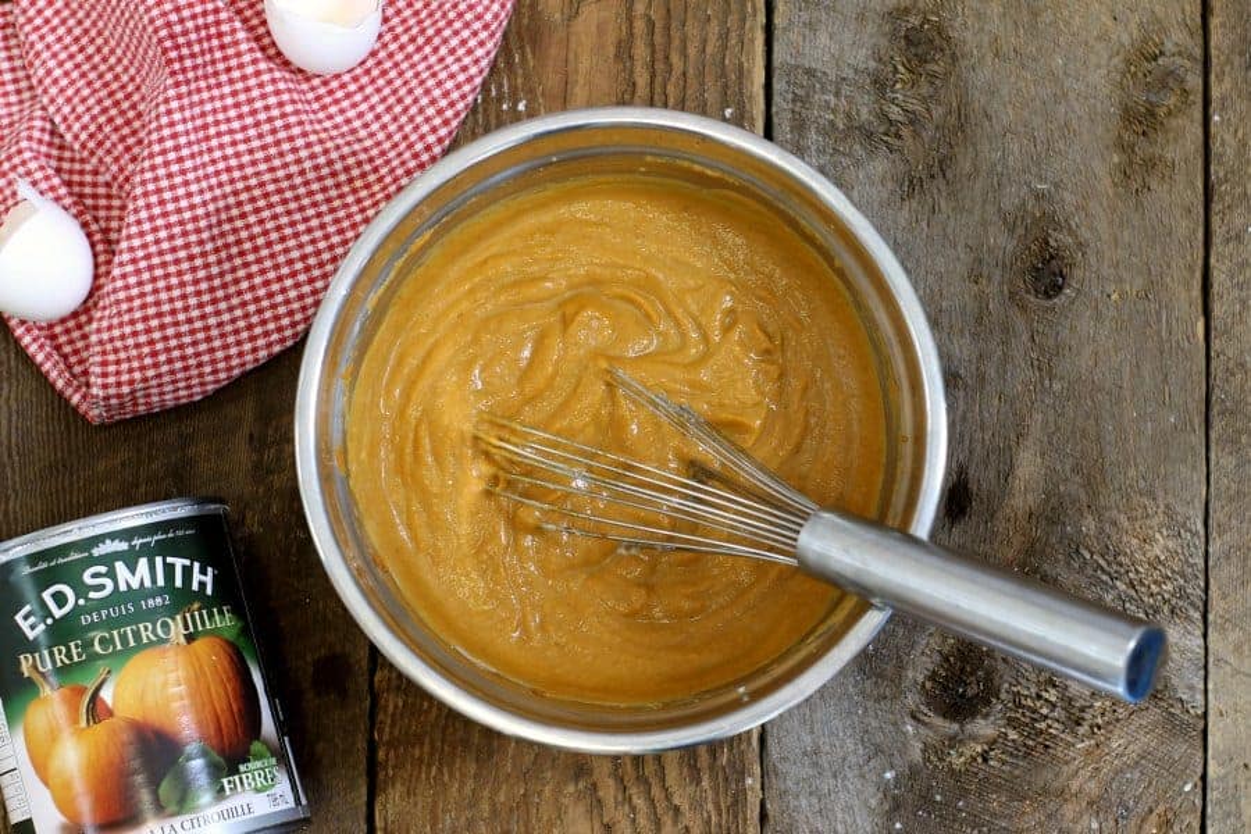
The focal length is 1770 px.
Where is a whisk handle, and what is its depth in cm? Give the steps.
Position in the image: (984, 602)
Endpoints: (801, 533), (1157, 669)
Size in pixels = √((1157 - 801)² + (669 - 533)²) = 381 px
Physical size ≈ 12.6 cm
Depth = focal length · physical size / size in pixels = 1770 · 12.6 / 381 = 58.5 cm
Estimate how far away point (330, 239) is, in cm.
77.5
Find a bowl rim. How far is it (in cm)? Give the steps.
Position in the image: (339, 558)
Endpoints: (445, 702), (779, 146)
Size in pixels = √((779 - 445)² + (702 - 146)²) = 649 px
Physical size ≈ 24.7 cm
Depth = focal length · physical size / size in pixels = 1770 · 24.7 / 649 = 67.4 cm
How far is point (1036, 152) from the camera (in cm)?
78.6
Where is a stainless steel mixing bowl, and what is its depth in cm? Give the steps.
Position in the image: (534, 170)
Endpoints: (428, 687), (773, 148)
Size in pixels = √((773 - 428)² + (687 - 148)²) = 640 px
Physical size ≈ 24.9 cm
Depth = focal length · physical size / size in pixels = 1770 · 24.9 / 640 = 68.9 cm
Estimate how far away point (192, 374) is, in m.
0.77
